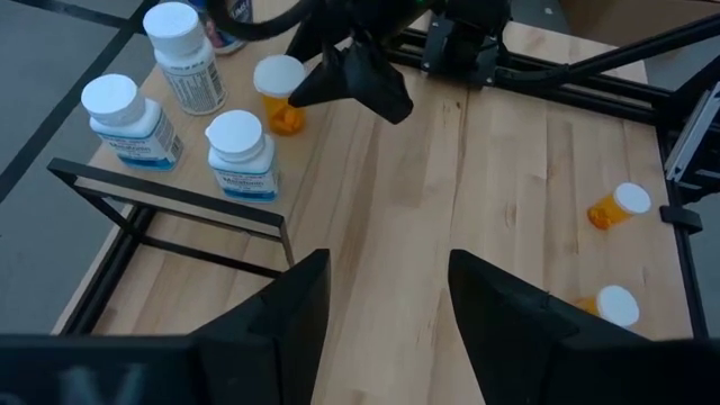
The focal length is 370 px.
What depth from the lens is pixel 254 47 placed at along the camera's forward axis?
41.8 cm

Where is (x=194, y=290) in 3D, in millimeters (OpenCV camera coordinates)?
(-203, 102, 437)

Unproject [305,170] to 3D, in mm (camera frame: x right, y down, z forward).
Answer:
(-56, -35, 355)

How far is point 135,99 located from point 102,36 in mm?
1951

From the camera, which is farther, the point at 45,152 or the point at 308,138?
the point at 45,152

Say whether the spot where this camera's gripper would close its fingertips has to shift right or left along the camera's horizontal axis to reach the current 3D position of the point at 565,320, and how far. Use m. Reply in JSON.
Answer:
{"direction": "right", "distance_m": 0.026}

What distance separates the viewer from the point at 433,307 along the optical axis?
0.458m

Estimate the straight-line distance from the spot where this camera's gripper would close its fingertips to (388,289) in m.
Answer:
0.364

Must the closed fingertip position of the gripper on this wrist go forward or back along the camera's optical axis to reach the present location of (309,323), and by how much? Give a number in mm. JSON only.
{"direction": "back", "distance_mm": 31}

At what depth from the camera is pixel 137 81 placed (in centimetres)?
162.2

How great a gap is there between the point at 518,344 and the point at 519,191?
519 millimetres

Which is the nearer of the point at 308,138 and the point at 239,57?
the point at 308,138

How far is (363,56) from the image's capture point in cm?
23.2

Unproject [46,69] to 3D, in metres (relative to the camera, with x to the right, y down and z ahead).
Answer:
(-1.408, -0.610, 1.607)

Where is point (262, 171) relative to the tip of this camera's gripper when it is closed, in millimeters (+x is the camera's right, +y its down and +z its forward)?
(-88, -46, 176)

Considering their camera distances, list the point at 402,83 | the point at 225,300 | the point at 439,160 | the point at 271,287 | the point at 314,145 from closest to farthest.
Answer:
the point at 271,287 → the point at 402,83 → the point at 314,145 → the point at 225,300 → the point at 439,160

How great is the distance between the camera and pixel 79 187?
324 millimetres

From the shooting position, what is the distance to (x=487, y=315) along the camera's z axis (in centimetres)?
8.2

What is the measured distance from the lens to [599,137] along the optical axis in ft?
1.995

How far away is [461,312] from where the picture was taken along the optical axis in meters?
0.096

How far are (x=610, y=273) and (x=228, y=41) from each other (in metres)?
0.571

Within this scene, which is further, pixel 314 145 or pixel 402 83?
pixel 314 145

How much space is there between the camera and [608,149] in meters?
0.600

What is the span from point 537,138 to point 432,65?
0.211 m

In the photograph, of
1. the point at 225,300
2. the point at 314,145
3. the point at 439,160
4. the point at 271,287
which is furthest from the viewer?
the point at 439,160

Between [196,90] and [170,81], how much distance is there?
0.93 inches

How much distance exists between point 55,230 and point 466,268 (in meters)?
1.637
